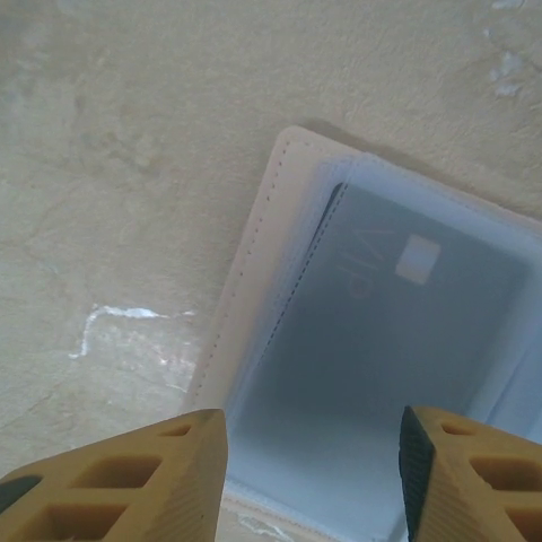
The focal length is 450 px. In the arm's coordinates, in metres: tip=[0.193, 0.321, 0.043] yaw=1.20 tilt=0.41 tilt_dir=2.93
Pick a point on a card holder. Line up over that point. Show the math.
Card holder: at (251, 282)
Spot straight below the gripper: (324, 389)
Gap right in the picture ~ -0.019 m
Gap up in the picture ~ 0.028 m
Picture right, in the arm's axes = (cos(yaw), sin(yaw)) = (cos(1.20), sin(1.20)) = (0.362, 0.932)
Picture up, in the arm's axes = (-sin(yaw), cos(yaw)) = (-0.932, 0.362)
Move = gap right * picture right + gap up * picture up = -0.019 * (0.362, 0.932) + 0.028 * (-0.932, 0.362) = (-0.033, -0.008) m
New position = tip + move = (0.193, 0.321) + (-0.033, -0.008) = (0.160, 0.313) m
Length of the move = sqrt((-0.033)**2 + (-0.008)**2) = 0.034 m
Lined up before moving (within 0.02 m)? 0.034 >= 0.02, so no
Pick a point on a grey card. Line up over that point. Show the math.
Grey card: at (429, 339)
Spot straight below the gripper: (324, 389)
Gap right in the picture ~ 0.028 m
Gap up in the picture ~ 0.014 m
Picture right, in the arm's axes = (cos(yaw), sin(yaw)) = (cos(1.20), sin(1.20)) = (0.362, 0.932)
Picture up, in the arm's axes = (-sin(yaw), cos(yaw)) = (-0.932, 0.362)
Move = gap right * picture right + gap up * picture up = 0.028 * (0.362, 0.932) + 0.014 * (-0.932, 0.362) = (-0.003, 0.031) m
New position = tip + move = (0.193, 0.321) + (-0.003, 0.031) = (0.190, 0.352) m
Length of the move = sqrt((-0.003)**2 + 0.031**2) = 0.031 m
Lined up before moving (within 0.02 m)? 0.031 >= 0.02, so no
